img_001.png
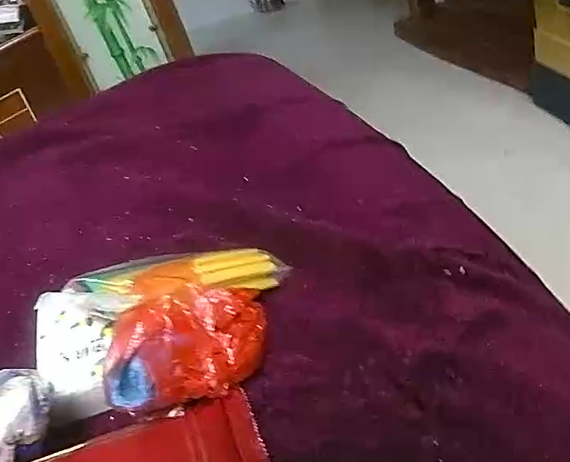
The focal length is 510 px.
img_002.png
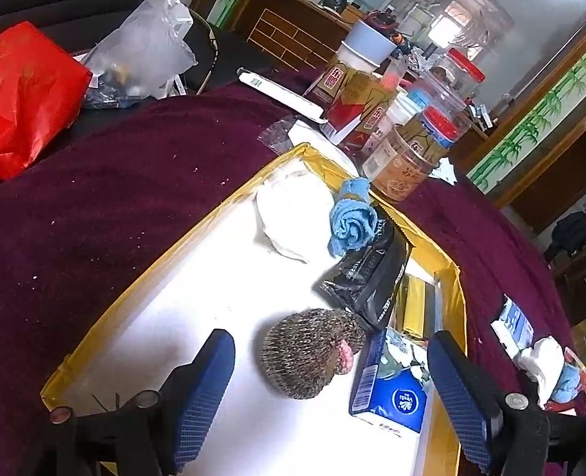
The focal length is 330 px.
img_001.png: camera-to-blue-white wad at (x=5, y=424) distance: 15.0 centimeters
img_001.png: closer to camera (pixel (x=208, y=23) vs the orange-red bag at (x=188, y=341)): the orange-red bag at (x=188, y=341)
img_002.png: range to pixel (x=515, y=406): 6.4 centimeters
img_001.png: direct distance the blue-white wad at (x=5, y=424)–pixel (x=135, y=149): 31.9 centimeters
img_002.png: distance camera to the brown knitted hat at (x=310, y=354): 17.6 centimeters
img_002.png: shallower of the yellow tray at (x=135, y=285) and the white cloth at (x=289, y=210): the yellow tray
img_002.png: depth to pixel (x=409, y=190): 43.4 centimeters
